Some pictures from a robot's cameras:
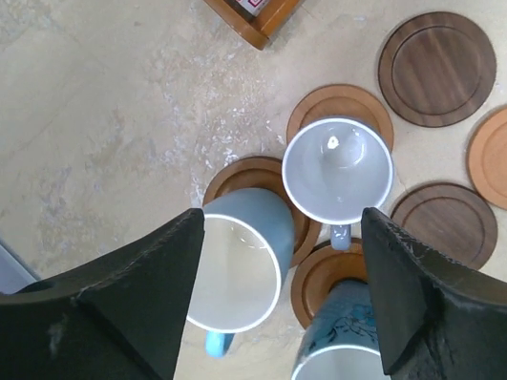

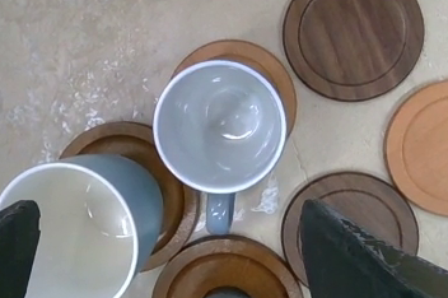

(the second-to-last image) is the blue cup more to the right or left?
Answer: right
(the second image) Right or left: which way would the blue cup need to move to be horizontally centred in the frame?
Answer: right
